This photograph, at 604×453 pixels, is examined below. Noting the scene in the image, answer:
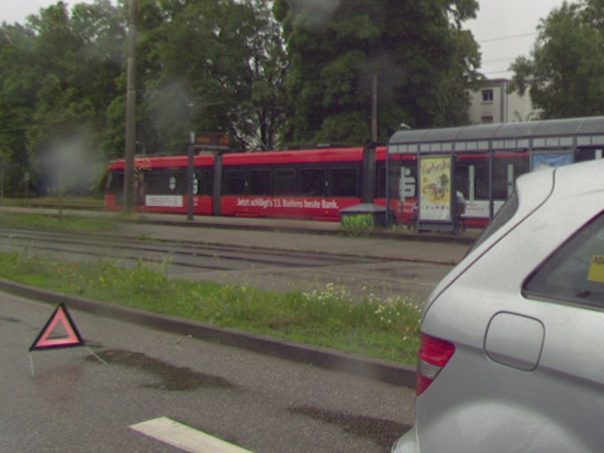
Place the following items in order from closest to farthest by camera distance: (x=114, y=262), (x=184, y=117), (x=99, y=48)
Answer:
(x=114, y=262) < (x=184, y=117) < (x=99, y=48)

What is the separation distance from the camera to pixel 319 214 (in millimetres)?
34284

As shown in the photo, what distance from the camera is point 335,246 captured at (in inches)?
862

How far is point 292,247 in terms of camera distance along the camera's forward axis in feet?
73.4

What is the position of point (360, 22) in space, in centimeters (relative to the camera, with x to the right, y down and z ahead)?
(332, -1141, 4411)

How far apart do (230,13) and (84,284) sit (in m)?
48.7

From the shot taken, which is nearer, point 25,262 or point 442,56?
point 25,262

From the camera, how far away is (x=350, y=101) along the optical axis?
45820mm

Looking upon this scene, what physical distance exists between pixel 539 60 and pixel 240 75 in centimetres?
2046

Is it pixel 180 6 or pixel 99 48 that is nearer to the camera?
pixel 180 6

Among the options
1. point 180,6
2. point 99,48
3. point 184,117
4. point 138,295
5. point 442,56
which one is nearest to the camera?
point 138,295

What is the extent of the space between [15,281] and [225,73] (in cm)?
4337

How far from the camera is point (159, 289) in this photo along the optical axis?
994cm

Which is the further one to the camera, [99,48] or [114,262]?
[99,48]

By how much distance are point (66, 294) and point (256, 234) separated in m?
16.9

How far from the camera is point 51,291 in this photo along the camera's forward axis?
10.6m

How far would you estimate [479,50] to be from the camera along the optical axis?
248 feet

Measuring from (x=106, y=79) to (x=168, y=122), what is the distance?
692 inches

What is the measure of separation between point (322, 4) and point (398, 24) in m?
5.61

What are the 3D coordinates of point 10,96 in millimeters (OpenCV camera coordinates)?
(-25958, -11639, 75609)

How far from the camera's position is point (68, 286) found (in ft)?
36.0

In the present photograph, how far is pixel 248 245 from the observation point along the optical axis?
76.5ft

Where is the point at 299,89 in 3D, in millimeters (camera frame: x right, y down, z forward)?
(-149, -8092, 47474)
